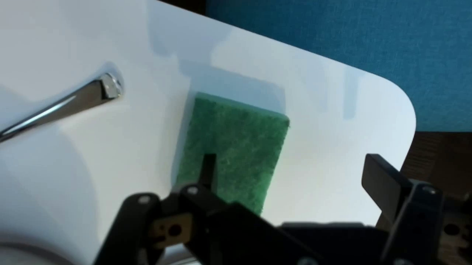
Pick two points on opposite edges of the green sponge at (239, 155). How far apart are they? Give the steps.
True span ≈ 5.9 cm
Opposite edges: (185, 141), (275, 165)
Apparent span = sqrt((275 - 185)^2 + (165 - 141)^2) = 93 px
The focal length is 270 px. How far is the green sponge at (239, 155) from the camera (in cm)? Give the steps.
Distance from the camera = focal length * true span / apparent span = 270 * 5.9 / 93 = 17.1 cm
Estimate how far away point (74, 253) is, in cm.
20.6
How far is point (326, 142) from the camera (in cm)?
19.7
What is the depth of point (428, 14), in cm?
35.0
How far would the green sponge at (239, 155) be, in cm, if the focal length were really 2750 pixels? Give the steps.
Distance from the camera = focal length * true span / apparent span = 2750 * 5.9 / 93 = 174.5 cm
